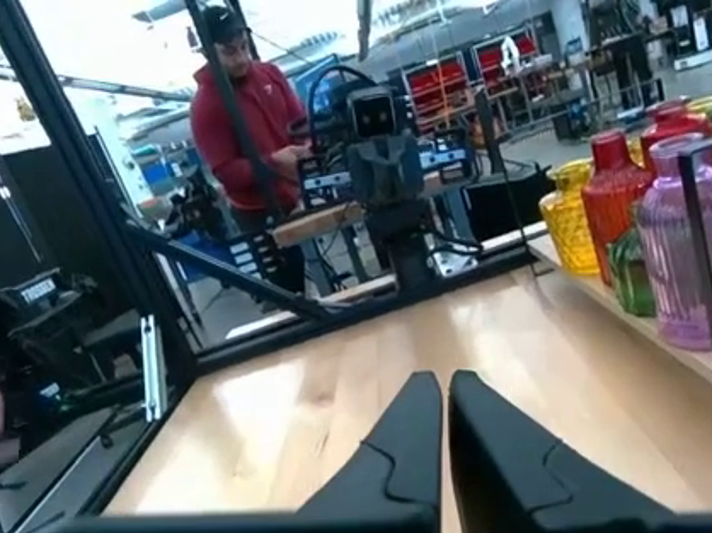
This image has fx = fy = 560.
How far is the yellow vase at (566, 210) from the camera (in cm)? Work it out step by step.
Physical size ~ 10.3 cm
Edge pixels: (563, 165), (572, 273)
Size in the image = sqrt((572 - 563)**2 + (273 - 165)**2) = 108 px
Depth = focal length * physical size / size in the image = 560 * 10.3 / 108 = 53.4 cm
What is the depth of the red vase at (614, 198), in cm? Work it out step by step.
Physical size ~ 11.9 cm
Edge pixels: (601, 277), (625, 135)
Size in the image = sqrt((625 - 601)**2 + (277 - 135)**2) = 144 px
Depth = focal length * physical size / size in the image = 560 * 11.9 / 144 = 46.3 cm
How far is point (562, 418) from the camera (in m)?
0.396
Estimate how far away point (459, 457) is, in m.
0.090
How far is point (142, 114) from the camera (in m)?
3.716
